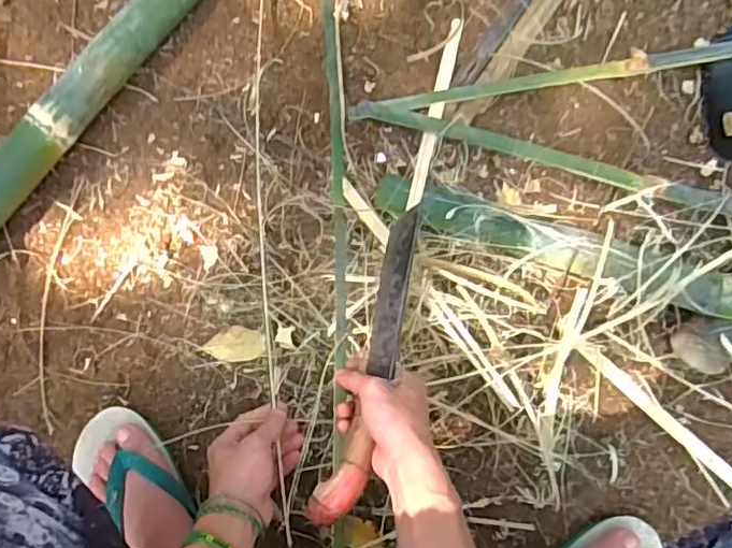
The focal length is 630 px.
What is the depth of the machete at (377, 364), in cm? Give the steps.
Edge pixels: (419, 205), (323, 525)
True span ~ 33.2 cm
Apparent span = sqrt((419 - 323)**2 + (525 - 205)**2) = 334 px
Distance from the camera = focal length * true span / apparent span = 630 * 33.2 / 334 = 62.6 cm
